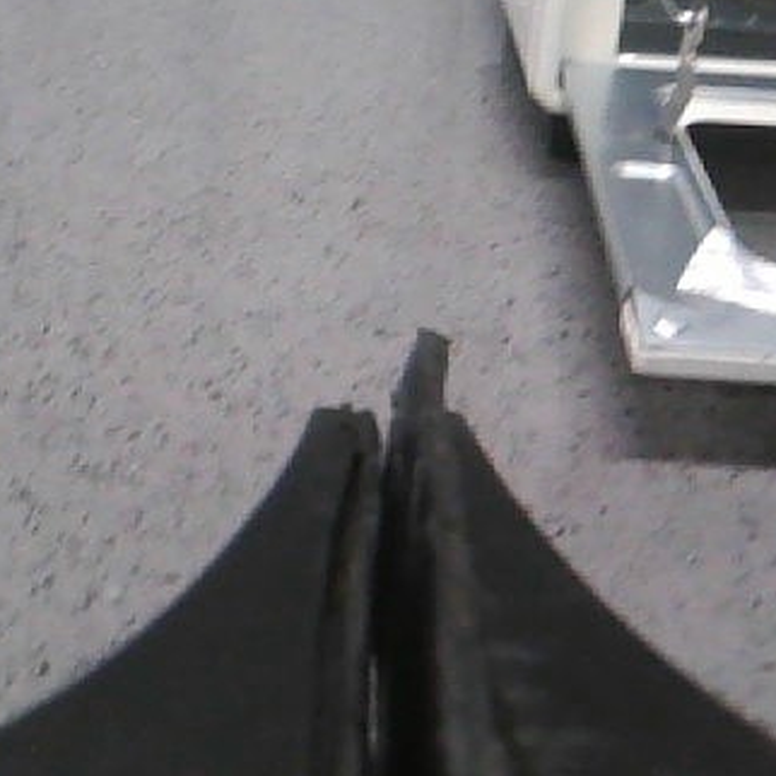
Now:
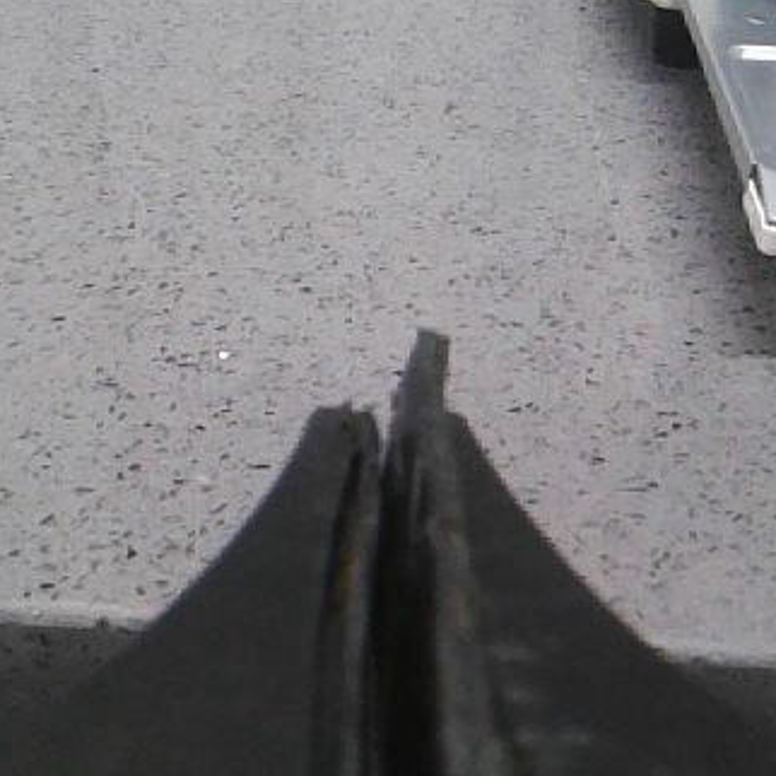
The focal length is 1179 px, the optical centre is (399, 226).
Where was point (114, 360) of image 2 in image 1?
[27, 472]
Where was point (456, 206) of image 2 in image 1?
[361, 307]
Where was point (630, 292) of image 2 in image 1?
[521, 396]
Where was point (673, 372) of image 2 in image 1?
[559, 476]
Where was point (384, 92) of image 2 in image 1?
[294, 187]
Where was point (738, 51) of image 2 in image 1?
[619, 169]
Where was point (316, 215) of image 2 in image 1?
[227, 317]
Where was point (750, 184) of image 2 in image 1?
[626, 305]
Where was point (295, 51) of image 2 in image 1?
[208, 143]
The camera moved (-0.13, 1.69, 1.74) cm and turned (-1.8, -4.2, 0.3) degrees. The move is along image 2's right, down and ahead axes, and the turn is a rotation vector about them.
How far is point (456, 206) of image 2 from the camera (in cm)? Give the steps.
In image 1: (361, 307)
Lens distortion: small
Corrected for the turn = (361, 307) rotated by (1.8, 4.2, -0.3) degrees = (448, 270)
Parallax in y = 270 − 206 = 64 px
Pixels from centre = 270 − 226 = 44 px
Depth = (focal length × move down − pixels from centre × move ahead) ÷ parallax = (1179 × 1.69 − 44 × 1.74) ÷ 64 = (1992.51 − 76.56) ÷ 64 = 1915.95 ÷ 64 = 29.9 cm
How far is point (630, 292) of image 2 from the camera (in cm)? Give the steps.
In image 1: (521, 396)
Lens distortion: small
Corrected for the turn = (521, 396) rotated by (1.8, 4.2, -0.3) degrees = (609, 359)
Parallax in y = 359 − 292 = 67 px
Pixels from centre = 359 − 226 = 133 px
Depth = (focal length × move down − pixels from centre × move ahead) ÷ parallax = (1179 × 1.69 − 133 × 1.74) ÷ 67 = (1992.51 − 231.42) ÷ 67 = 1761.09 ÷ 67 = 26.3 cm
